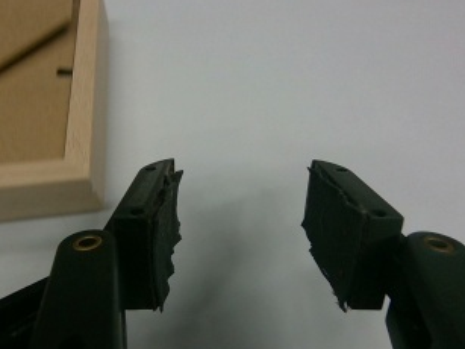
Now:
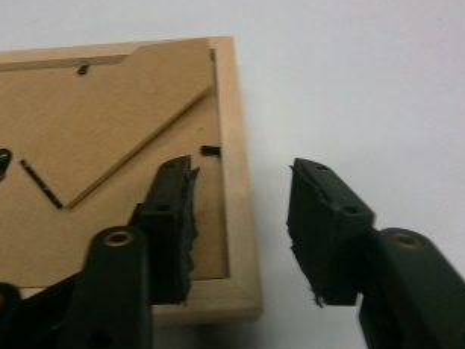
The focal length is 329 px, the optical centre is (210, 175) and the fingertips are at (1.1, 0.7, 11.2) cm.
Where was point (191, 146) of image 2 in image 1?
[49, 70]
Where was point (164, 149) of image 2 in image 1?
[25, 73]
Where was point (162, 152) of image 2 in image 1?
[24, 76]
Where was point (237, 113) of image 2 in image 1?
[93, 43]
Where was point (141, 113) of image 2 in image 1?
[2, 39]
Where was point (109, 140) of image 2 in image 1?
out of view
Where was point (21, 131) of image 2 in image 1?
out of view
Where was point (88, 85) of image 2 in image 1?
out of view
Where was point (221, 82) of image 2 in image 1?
[82, 18]
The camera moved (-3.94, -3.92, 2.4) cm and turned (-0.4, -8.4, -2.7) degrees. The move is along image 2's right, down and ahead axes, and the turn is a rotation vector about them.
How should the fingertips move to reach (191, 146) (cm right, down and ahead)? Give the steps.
Same point in image 1: (49, 70)
Lens distortion: small
Corrected for the turn = (49, 70) rotated by (0.4, 8.4, 2.7) degrees = (110, 67)
Parallax in x = 110 - 191 = -81 px
Pixels from centre = 110 - 210 = -100 px
Depth = (focal length * move right - pixels from centre * move ahead) / parallax = (329 * (-3.94) - (-100) * 2.4) / (-81) = (-1296.26 - (-240)) / (-81) = -1056.26 / (-81) = 13.0 cm
Right of the camera = (x - centre x) * depth / focal length = (191 - 210) * 13.0 / 329 = -0.8 cm
Down from the camera = (y - centre y) * depth / focal length = (146 - 175) * 13.0 / 329 = -1.1 cm
From the fingertips = (right, down, depth) - fingertips = (-0.8, -1.1, 13.0) - (1.1, 0.7, 11.2) = (-1.9, -1.8, 1.8) cm
Would closing now pinch that exact spot? no
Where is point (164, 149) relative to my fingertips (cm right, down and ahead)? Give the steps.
Same point in image 1: (25, 73)
Lens distortion: small
Corrected for the turn = (25, 73) rotated by (0.4, 8.4, 2.7) degrees = (88, 70)
Parallax in y = 70 - 149 = -79 px
Pixels from centre = 70 - 175 = -105 px
Depth = (focal length * move down - pixels from centre * move ahead) / parallax = (329 * (-3.92) - (-105) * 2.4) / (-79) = (-1289.68 - (-252)) / (-79) = -1037.68 / (-79) = 13.1 cm
Right of the camera = (x - centre x) * depth / focal length = (164 - 210) * 13.1 / 329 = -1.8 cm
Down from the camera = (y - centre y) * depth / focal length = (149 - 175) * 13.1 / 329 = -1.0 cm
From the fingertips = (right, down, depth) - fingertips = (-1.8, -1.0, 13.1) - (1.1, 0.7, 11.2) = (-2.9, -1.7, 1.9) cm
Would closing now pinch that exact spot? no
